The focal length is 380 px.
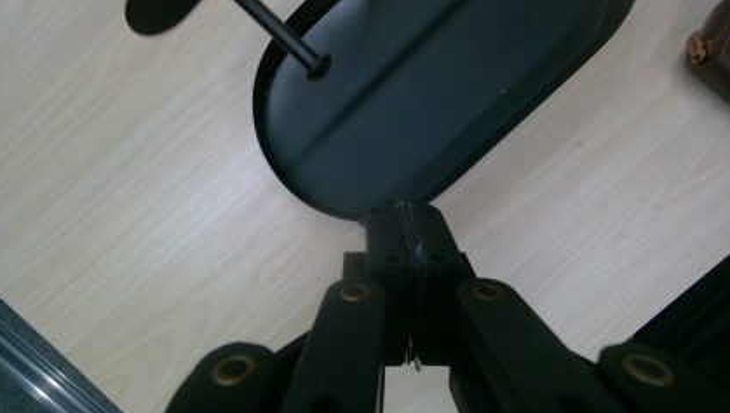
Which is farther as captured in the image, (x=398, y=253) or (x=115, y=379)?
(x=115, y=379)

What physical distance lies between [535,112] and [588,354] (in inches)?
7.93

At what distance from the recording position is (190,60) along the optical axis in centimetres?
27.1

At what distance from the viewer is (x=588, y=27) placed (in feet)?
0.910

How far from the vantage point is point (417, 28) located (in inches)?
10.75

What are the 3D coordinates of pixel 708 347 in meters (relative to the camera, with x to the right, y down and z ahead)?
(0.290, 0.119, 0.317)

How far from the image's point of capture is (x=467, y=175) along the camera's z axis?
0.286 m

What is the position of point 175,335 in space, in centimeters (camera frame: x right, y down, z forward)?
(-14.8, 10.1, 29.3)

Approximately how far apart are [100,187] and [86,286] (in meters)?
0.078

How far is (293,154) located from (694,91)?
0.308 metres

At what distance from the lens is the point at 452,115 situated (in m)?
0.281

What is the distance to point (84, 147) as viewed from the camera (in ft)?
0.903

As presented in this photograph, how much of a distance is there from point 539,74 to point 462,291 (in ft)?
0.855

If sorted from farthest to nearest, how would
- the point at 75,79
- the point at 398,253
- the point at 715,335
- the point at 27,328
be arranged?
the point at 715,335 > the point at 27,328 > the point at 75,79 > the point at 398,253

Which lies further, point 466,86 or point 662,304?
point 662,304

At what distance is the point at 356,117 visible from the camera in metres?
0.279

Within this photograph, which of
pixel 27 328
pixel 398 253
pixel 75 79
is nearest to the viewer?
pixel 398 253

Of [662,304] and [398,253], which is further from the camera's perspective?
[662,304]

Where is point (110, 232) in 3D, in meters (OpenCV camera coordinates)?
(-0.192, 0.020, 0.283)

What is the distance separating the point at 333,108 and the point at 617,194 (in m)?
0.229

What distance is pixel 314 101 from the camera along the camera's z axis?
10.86 inches

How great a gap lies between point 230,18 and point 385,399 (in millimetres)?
314

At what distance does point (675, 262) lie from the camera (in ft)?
0.990
